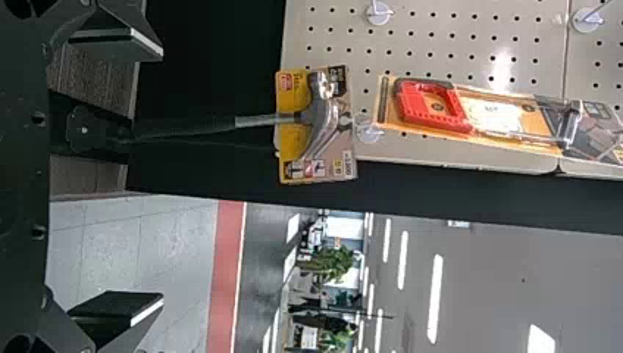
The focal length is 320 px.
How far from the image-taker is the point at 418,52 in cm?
40.9

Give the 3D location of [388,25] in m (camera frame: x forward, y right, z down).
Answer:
(0.416, 0.094, -0.196)

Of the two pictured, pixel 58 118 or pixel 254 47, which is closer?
pixel 58 118

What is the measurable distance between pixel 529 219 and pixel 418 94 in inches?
9.90

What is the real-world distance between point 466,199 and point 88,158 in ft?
1.679

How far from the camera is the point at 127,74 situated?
47.4cm

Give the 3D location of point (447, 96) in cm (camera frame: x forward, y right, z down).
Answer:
(31.8, 13.1, -7.9)

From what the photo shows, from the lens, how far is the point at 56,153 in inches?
14.96

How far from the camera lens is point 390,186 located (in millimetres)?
442

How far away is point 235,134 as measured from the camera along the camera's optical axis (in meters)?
0.460

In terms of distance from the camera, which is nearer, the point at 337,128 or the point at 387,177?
the point at 337,128

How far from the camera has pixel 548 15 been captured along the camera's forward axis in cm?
39.9

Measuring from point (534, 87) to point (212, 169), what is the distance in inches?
17.43

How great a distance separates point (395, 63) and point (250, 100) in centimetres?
20.8

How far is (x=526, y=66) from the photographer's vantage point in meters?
0.397

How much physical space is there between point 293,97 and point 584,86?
1.165 ft

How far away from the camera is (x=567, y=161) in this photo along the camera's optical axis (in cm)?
38.6

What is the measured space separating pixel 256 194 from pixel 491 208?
1.065 feet

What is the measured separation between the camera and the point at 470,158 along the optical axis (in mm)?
397

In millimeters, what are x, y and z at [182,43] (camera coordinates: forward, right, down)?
(481, -202, -200)
